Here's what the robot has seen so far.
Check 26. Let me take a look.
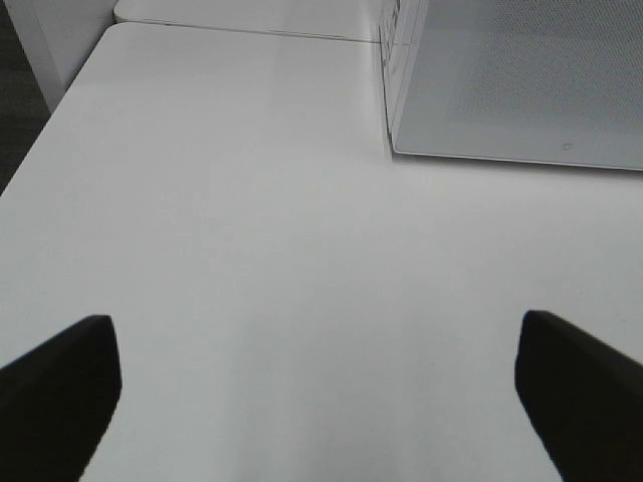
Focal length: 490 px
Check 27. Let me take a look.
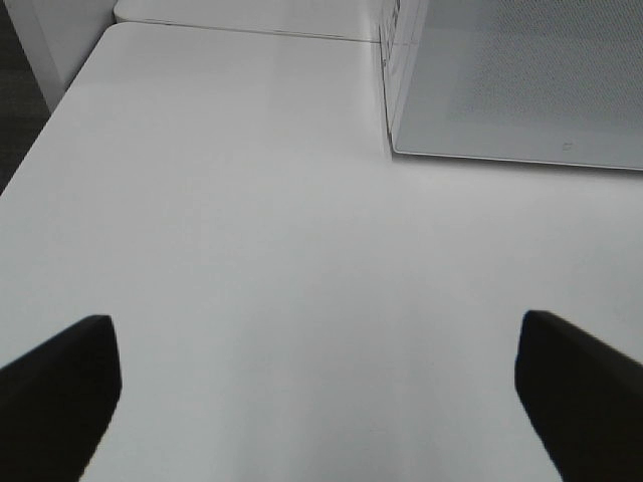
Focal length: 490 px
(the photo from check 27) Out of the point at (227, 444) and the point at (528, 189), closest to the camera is the point at (227, 444).
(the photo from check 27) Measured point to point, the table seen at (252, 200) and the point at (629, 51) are 35 centimetres apart.
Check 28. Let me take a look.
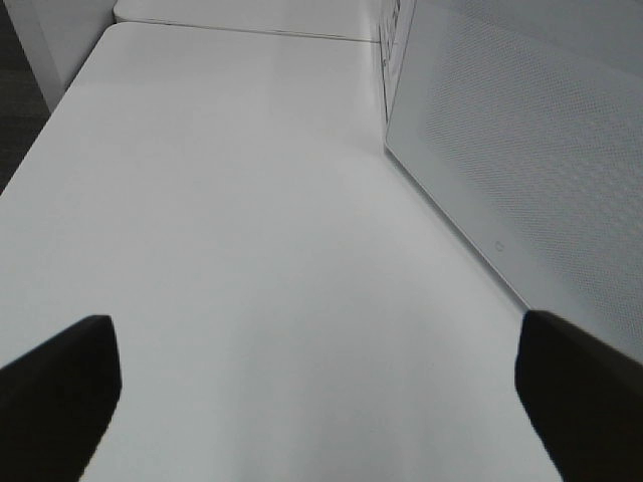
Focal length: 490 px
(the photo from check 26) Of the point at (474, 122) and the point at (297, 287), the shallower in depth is the point at (297, 287).
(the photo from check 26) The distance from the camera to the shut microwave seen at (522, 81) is 45 centimetres.
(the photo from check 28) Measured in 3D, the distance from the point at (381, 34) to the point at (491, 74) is 36 centimetres.
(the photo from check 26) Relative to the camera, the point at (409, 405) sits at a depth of 35 centimetres.
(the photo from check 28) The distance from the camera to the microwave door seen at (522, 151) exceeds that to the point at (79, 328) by 25 centimetres.
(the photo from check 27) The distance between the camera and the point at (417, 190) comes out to 50 centimetres.
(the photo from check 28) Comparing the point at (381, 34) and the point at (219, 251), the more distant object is the point at (381, 34).
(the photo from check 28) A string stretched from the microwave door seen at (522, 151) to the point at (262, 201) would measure 24 centimetres.
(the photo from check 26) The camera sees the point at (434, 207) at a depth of 49 centimetres.
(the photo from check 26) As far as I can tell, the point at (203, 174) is 50 centimetres from the camera.
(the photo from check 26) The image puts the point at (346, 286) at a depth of 42 centimetres.
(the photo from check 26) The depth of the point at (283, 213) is 47 centimetres.
